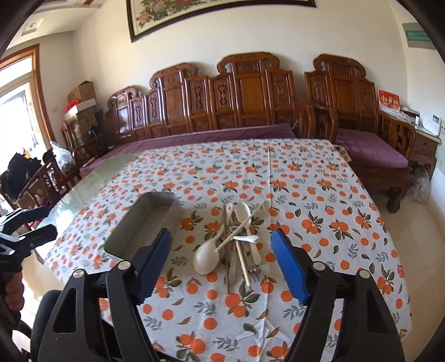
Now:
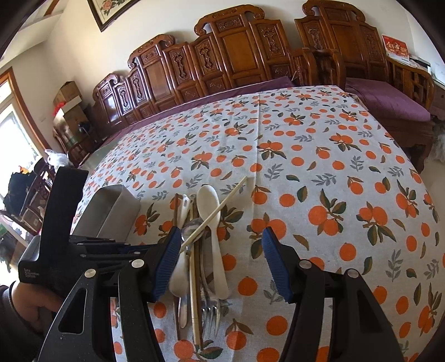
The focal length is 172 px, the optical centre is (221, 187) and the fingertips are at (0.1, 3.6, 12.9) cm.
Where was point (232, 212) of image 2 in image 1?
[257, 219]
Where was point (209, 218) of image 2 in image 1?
[244, 222]
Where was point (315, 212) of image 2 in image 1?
[305, 222]
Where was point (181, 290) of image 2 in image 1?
[230, 262]
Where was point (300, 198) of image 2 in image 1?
[296, 214]
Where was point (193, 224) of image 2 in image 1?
[233, 225]
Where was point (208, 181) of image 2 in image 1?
[238, 200]
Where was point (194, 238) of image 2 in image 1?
[236, 233]
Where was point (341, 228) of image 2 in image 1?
[320, 230]
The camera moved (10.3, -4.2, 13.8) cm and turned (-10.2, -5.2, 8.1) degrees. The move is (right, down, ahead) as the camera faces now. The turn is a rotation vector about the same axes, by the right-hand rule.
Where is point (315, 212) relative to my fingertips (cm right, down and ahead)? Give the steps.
In image 1: (305, 222)
Lens distortion: noticeable, but triangulation still works here
Corrected for the turn = (305, 222) rotated by (10.2, 5.2, -8.1) degrees = (326, 178)
Shift in y = 178 - 212 = -34 px
Pixels from centre = 178 - 187 = -9 px
Depth = (focal length * move down - pixels from centre * move ahead) / shift = (172 * (-4.2) - (-9) * 13.8) / (-34) = (-722.4 - (-124.2)) / (-34) = -598.2 / (-34) = 17.6 cm
Right of the camera: about 10.9 cm
Down from the camera: about 2.9 cm
Offset = (right, down, depth) - fingertips = (10.9, 2.9, 17.6) - (0.1, 3.6, 12.9) = (10.8, -0.7, 4.7) cm
Between the fingers? no
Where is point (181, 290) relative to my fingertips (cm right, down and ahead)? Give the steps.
In image 1: (230, 262)
Lens distortion: too large to triangulate
Depth by eye: about 16.4 cm
Right of the camera: about -4.5 cm
Down from the camera: about 11.5 cm
Offset = (right, down, depth) - fingertips = (-4.5, 11.5, 16.4) - (0.1, 3.6, 12.9) = (-4.6, 7.9, 3.5) cm
Between the fingers? no
